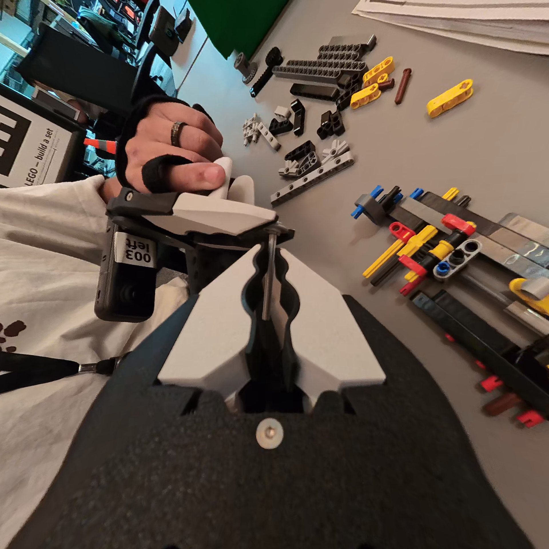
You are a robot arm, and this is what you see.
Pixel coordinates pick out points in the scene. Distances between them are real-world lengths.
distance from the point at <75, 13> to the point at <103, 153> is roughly 3870 millimetres
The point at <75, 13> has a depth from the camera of 3879 millimetres.
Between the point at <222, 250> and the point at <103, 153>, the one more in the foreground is the point at <222, 250>.
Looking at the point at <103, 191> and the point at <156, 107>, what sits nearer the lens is the point at <156, 107>.
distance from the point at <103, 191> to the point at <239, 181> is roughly 309 millimetres
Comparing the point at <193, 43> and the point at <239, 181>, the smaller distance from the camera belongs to the point at <239, 181>.
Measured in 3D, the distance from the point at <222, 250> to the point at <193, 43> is 600 millimetres.
